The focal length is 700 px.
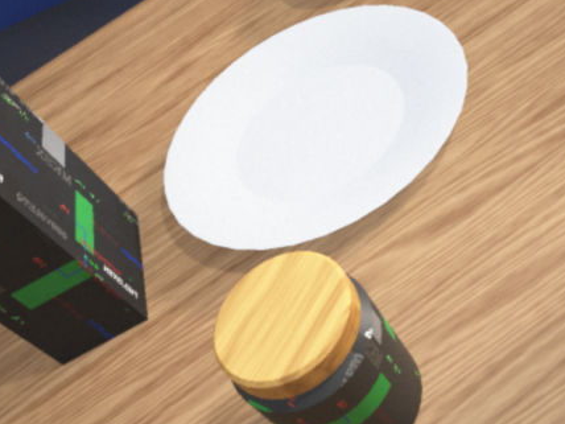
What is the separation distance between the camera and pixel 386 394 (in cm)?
31.1

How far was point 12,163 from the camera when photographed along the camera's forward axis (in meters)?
0.417

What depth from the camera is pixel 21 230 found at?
1.329ft

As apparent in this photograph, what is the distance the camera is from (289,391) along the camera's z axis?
0.934 ft

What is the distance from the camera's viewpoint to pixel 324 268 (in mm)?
304

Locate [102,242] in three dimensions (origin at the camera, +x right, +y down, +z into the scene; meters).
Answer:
(-0.116, 0.019, 0.471)

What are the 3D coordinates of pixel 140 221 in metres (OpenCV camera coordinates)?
(-0.107, 0.007, 0.547)

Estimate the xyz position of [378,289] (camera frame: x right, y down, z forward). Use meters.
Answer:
(0.056, 0.045, 0.402)

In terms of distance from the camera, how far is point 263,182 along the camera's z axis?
19.78 inches

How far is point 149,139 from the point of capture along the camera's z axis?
2.013 ft

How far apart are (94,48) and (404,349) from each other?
56.6 cm

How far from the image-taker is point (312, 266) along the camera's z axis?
1.012 ft

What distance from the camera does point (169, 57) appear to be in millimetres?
690
